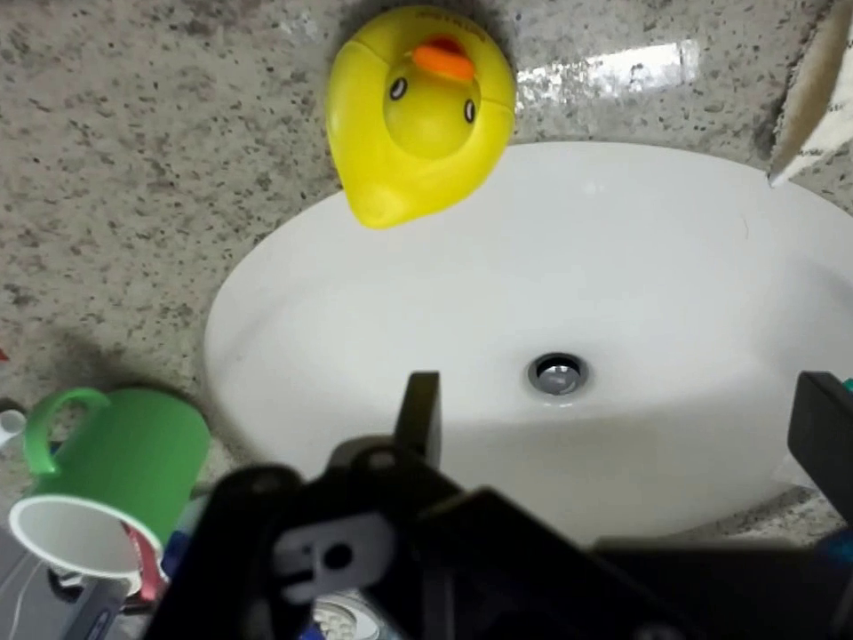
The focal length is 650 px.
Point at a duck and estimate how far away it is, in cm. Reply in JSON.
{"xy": [425, 124], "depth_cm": 22.3}
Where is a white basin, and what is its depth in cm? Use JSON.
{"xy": [629, 258], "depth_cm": 34.1}
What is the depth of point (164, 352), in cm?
37.3
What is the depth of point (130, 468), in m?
0.349
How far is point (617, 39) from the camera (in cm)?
25.6
